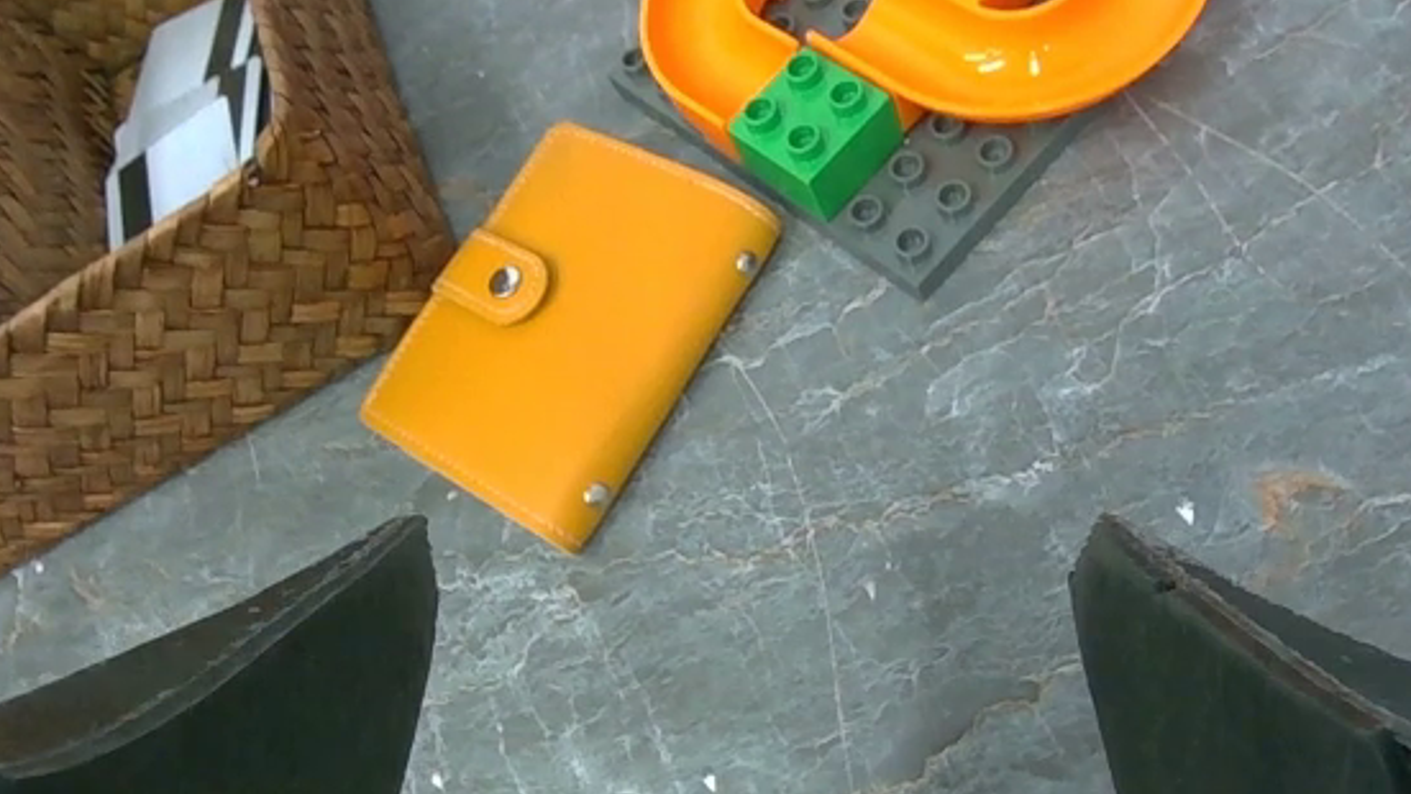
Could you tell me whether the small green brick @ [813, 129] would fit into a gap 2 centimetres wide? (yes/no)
no

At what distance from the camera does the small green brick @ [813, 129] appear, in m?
Roughly 0.275 metres.

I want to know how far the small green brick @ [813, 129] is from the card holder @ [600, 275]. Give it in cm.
Best guess: 6.8 centimetres.

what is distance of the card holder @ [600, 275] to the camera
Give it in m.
It's 0.295 metres away.

